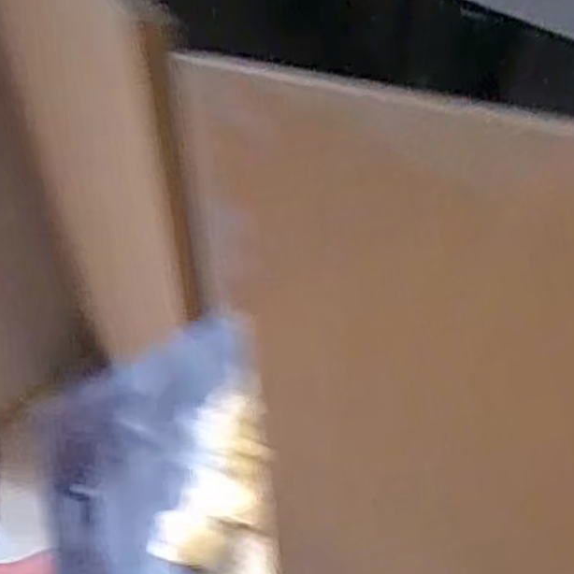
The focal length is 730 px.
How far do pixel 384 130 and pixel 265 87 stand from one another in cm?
4.4

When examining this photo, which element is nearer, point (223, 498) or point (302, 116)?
point (223, 498)

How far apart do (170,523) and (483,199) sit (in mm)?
168

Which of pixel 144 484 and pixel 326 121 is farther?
pixel 326 121

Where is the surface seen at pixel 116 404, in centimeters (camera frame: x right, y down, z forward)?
(-5.5, 3.8, 22.9)

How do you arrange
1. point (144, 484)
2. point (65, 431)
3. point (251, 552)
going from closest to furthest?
point (251, 552)
point (144, 484)
point (65, 431)

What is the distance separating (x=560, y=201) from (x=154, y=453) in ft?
0.561

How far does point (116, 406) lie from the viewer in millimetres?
229

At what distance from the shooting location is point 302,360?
0.396 meters

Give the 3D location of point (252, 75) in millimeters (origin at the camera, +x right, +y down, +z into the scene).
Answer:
(-12, -72, 262)

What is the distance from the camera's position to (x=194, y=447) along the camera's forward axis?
8.15 inches

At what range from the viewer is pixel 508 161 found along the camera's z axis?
0.872 ft

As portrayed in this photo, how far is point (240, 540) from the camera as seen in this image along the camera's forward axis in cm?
19.3

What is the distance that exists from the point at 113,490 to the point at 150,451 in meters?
0.025

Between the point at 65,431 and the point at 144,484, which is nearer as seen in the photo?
the point at 144,484

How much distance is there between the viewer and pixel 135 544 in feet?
0.721

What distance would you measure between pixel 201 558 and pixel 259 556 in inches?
0.74

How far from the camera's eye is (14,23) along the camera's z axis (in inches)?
20.00

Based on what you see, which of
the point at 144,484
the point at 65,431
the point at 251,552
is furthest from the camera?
the point at 65,431

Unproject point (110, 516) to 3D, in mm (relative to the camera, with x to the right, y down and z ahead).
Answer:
(-58, 76, 231)

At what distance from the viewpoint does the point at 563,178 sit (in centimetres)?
26.8

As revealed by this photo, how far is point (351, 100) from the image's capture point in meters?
0.249
